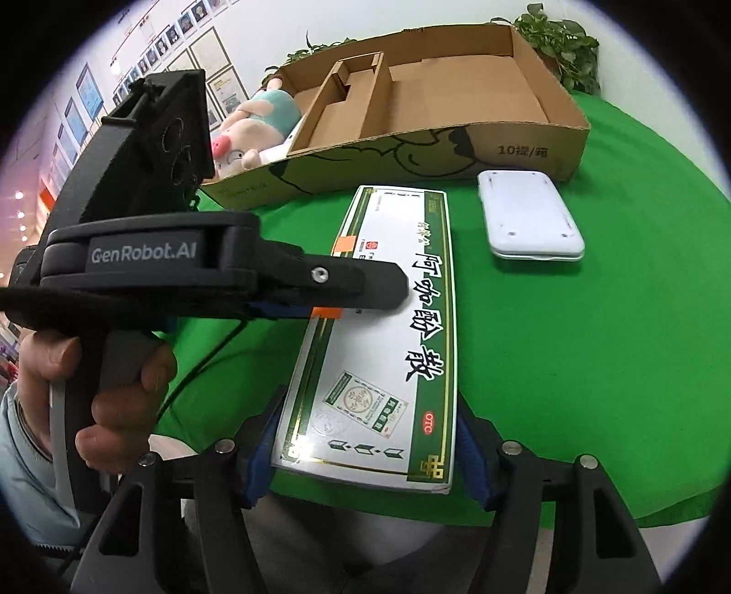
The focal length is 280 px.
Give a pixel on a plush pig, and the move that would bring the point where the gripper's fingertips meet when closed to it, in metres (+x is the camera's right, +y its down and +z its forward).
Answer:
(247,132), offset (-0.148, -0.263, 0.143)

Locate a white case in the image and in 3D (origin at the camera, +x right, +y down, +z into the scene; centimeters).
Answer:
[530,220], at (10.6, -6.1, 15.0)

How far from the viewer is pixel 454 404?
0.093 metres

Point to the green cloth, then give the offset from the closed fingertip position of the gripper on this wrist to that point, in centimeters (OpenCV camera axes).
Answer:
[594,365], offset (12.4, -0.9, -1.6)

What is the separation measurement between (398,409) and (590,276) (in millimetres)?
158

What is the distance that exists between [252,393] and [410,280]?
127mm

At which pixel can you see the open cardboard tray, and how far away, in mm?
(457, 151), 196 mm

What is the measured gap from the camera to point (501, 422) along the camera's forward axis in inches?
4.59

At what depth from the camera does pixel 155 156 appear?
77 millimetres

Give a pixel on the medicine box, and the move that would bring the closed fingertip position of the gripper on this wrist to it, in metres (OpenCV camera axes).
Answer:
(378, 347), offset (0.004, -0.024, -0.022)

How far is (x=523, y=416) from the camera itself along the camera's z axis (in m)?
0.114

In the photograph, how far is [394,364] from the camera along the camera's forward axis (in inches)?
4.05

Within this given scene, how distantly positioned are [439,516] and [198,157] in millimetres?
222

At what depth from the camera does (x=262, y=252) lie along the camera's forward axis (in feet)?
0.221

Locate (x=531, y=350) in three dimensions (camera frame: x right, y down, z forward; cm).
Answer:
(9.0, 1.9, 13.1)

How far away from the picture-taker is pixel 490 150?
18.4cm

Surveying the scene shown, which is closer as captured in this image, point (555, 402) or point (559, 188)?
point (555, 402)

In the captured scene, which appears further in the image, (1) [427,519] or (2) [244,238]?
(1) [427,519]

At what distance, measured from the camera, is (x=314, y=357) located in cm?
10.6

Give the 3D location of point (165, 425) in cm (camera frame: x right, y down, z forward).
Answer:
(-17.0, 9.4, 18.0)

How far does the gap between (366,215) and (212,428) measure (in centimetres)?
17.6

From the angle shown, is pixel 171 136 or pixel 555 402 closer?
pixel 171 136
